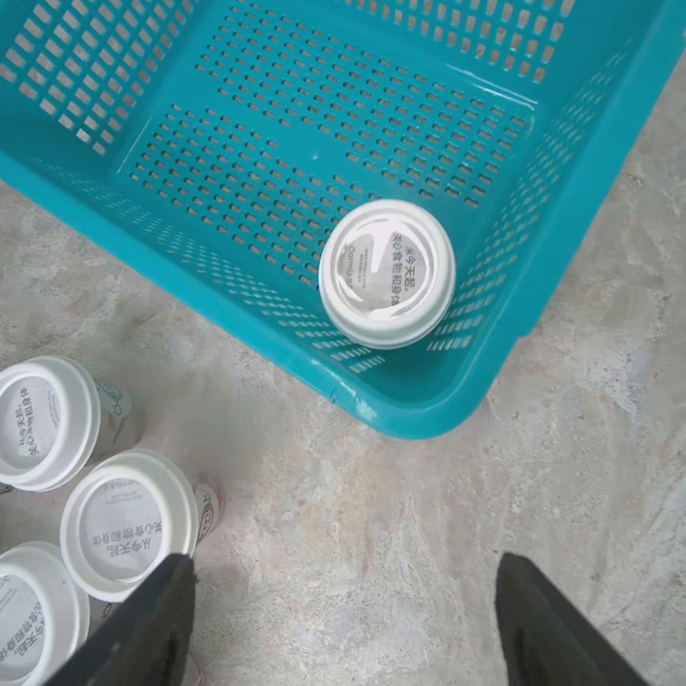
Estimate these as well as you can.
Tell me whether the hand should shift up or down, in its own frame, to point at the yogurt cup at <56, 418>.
Go down.
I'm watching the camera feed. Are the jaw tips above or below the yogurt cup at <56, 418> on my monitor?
The jaw tips appear below the yogurt cup at <56, 418> in the image.
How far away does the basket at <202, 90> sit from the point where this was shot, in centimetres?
34.8 cm or so.
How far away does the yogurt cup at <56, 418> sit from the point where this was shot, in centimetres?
24.1 cm or so.
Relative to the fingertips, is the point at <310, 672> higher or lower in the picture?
The point at <310, 672> is lower in the picture.
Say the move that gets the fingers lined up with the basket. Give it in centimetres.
Shift 12.2 cm left and 9.8 cm up.
